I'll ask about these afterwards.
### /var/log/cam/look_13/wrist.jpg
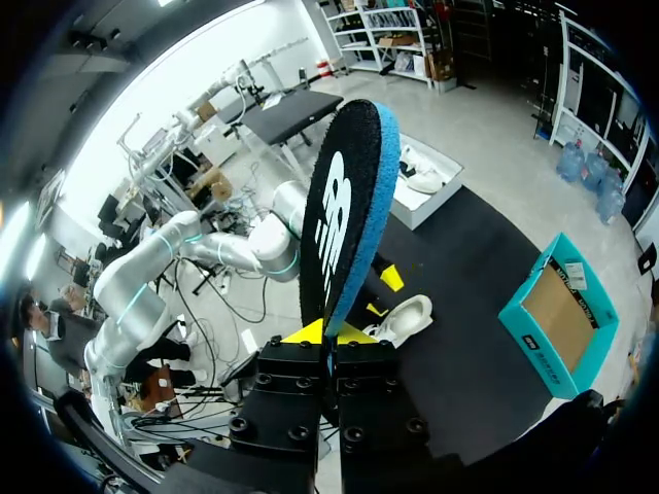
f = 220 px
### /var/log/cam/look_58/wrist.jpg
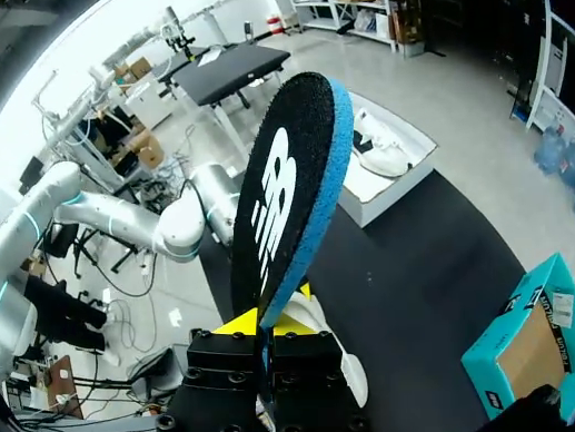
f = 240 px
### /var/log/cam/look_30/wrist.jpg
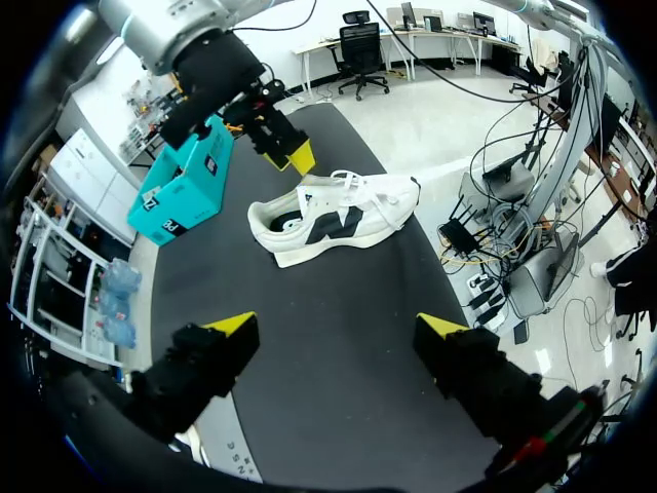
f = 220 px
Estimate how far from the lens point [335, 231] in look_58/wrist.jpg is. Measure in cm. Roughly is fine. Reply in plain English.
The scene depth at point [335, 231] in look_58/wrist.jpg is 57cm.
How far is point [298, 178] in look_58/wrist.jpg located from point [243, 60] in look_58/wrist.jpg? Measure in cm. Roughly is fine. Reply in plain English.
Measured point to point, point [298, 178] in look_58/wrist.jpg and point [243, 60] in look_58/wrist.jpg are 178cm apart.
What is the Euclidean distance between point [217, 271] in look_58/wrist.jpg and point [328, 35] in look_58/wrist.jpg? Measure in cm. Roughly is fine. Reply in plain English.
Point [217, 271] in look_58/wrist.jpg and point [328, 35] in look_58/wrist.jpg sit about 454cm from each other.
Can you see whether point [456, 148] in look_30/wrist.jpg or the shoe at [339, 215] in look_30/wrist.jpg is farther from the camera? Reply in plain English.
Of the pair point [456, 148] in look_30/wrist.jpg and the shoe at [339, 215] in look_30/wrist.jpg, the one farther out is point [456, 148] in look_30/wrist.jpg.
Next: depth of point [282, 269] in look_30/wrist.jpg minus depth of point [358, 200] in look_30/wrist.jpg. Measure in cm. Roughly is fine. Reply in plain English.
Depth-wise, point [282, 269] in look_30/wrist.jpg exceeds point [358, 200] in look_30/wrist.jpg by 6cm.
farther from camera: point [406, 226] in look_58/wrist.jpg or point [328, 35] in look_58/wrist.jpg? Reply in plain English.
In terms of distance to the camera, between point [406, 226] in look_58/wrist.jpg and point [328, 35] in look_58/wrist.jpg the larger belongs to point [328, 35] in look_58/wrist.jpg.
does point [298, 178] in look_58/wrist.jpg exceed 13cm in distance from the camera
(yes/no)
no
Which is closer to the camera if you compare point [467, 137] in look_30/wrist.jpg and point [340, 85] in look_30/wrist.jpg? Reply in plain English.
Of point [467, 137] in look_30/wrist.jpg and point [340, 85] in look_30/wrist.jpg, nearest the camera position is point [467, 137] in look_30/wrist.jpg.
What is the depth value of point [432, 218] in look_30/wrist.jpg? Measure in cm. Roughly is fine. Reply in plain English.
The image puts point [432, 218] in look_30/wrist.jpg at a depth of 106cm.
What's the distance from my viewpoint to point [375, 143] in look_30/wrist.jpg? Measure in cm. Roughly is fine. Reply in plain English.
The image puts point [375, 143] in look_30/wrist.jpg at a depth of 165cm.
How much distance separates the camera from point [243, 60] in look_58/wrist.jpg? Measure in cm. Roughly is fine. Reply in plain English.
The range from the camera to point [243, 60] in look_58/wrist.jpg is 143cm.
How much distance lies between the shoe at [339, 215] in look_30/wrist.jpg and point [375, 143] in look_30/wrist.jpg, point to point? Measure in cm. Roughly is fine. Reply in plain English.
Measured point to point, the shoe at [339, 215] in look_30/wrist.jpg and point [375, 143] in look_30/wrist.jpg are 158cm apart.
